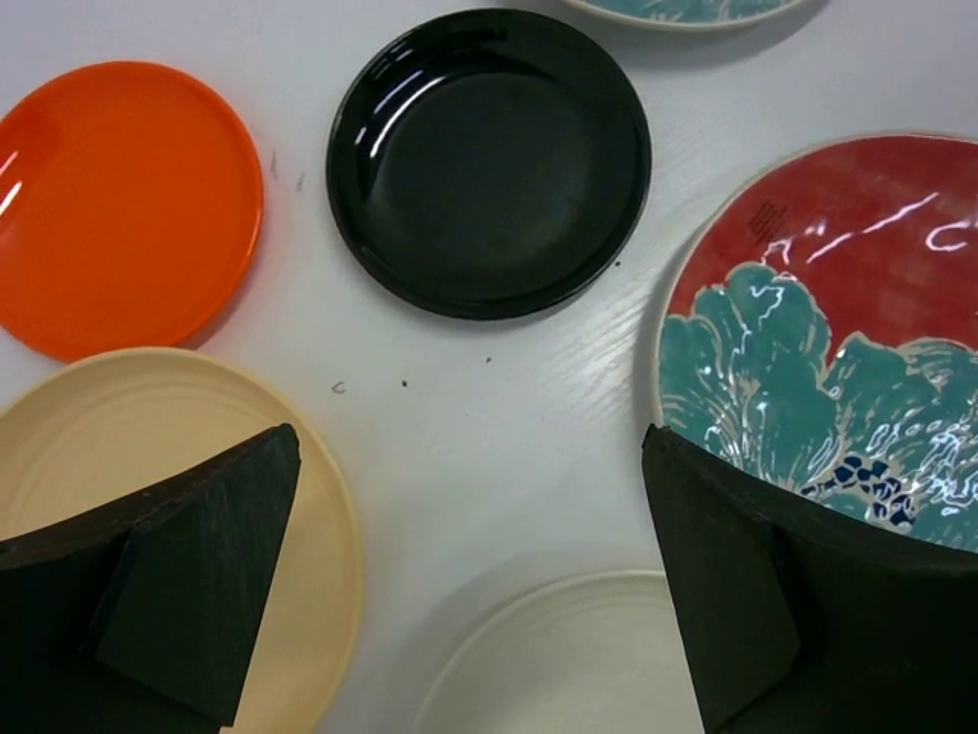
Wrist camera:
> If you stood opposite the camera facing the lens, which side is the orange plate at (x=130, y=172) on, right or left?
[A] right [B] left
[A] right
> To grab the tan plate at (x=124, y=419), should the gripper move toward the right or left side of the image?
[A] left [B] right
[A] left
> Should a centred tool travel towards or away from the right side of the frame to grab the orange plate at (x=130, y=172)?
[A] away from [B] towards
[A] away from
